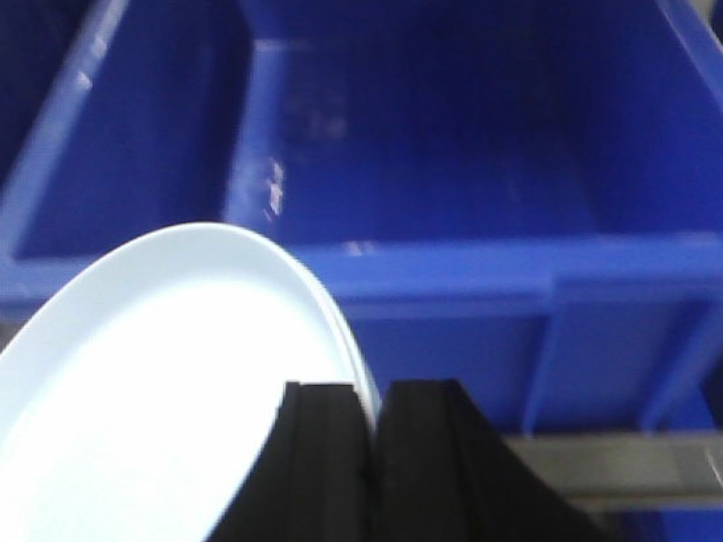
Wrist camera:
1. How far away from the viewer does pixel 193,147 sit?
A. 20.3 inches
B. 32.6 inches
A.
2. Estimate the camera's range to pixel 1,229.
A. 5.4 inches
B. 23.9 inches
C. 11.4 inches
C.
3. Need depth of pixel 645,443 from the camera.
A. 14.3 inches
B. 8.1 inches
A.
